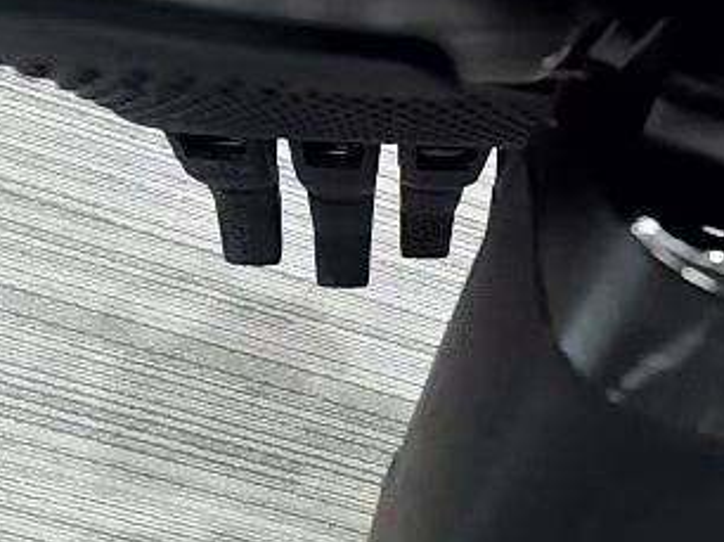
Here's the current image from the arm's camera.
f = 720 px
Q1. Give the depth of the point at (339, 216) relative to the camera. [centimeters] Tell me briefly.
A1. 20.5 cm, roughly.

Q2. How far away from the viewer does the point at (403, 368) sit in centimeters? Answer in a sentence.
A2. It's roughly 57.6 cm from the lens.

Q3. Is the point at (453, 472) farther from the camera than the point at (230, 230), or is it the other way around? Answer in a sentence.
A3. The point at (230, 230) is further.

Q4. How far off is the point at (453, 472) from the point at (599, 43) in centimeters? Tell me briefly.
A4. 4.8 cm

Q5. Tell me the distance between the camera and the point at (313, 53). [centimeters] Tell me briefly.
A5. About 6.2 cm.

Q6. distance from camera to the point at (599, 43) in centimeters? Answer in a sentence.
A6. It's 6.1 cm away.

